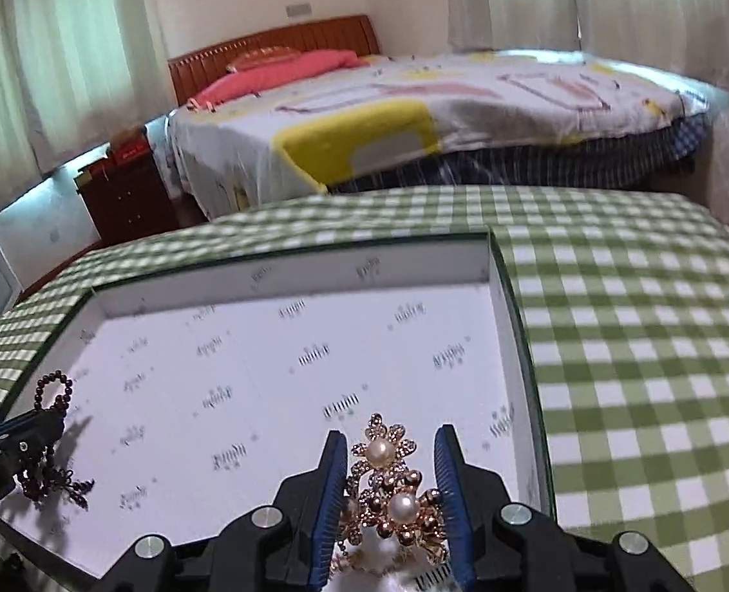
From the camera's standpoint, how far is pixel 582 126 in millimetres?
647

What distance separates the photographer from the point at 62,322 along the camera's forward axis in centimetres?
25.7

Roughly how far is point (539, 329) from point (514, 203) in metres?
0.21

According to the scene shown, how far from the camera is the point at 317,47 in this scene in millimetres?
2266

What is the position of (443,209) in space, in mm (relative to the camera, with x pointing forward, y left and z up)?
(381, -77, 87)

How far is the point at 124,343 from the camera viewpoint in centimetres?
26.6

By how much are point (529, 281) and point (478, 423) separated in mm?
113

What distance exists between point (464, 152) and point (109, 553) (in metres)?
0.59

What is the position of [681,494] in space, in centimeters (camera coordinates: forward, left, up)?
(10.6, -12.9, -7.7)

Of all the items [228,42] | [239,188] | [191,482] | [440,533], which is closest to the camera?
[440,533]

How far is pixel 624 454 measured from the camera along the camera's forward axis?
0.13 metres

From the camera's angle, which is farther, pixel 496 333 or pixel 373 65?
pixel 373 65

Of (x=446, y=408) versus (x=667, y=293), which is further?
(x=667, y=293)

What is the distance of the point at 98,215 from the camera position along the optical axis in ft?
5.70

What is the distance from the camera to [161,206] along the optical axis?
192.3 cm

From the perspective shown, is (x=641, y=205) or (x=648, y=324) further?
(x=641, y=205)

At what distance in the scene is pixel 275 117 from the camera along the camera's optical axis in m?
0.57

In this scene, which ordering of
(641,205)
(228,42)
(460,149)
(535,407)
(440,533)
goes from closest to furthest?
(440,533) → (535,407) → (641,205) → (460,149) → (228,42)

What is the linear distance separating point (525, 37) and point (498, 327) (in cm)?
175.3

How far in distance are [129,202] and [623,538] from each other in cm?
226.8

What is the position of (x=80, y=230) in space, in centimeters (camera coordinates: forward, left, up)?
(198.9, 178.2, 47.1)

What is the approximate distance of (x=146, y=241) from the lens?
17.15 inches

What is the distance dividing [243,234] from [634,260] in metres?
0.36
